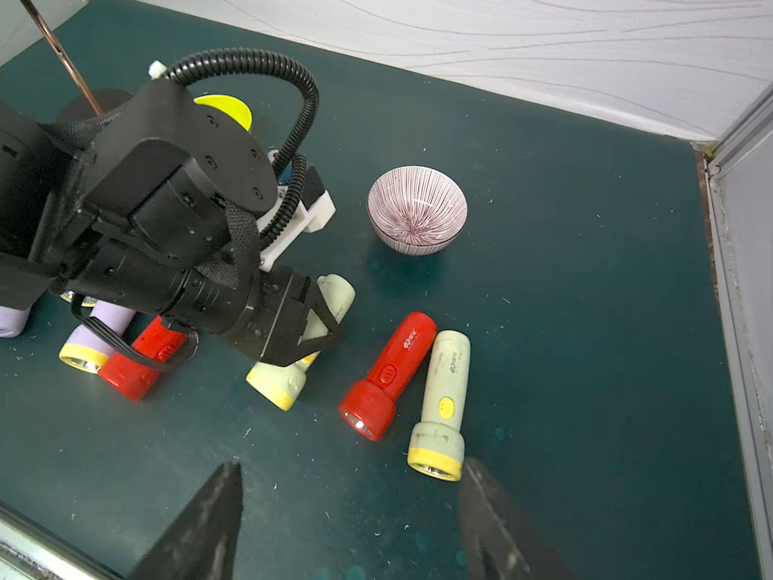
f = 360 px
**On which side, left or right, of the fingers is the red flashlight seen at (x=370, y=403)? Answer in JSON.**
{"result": "right"}

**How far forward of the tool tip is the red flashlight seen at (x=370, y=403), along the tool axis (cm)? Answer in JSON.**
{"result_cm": 17.6}

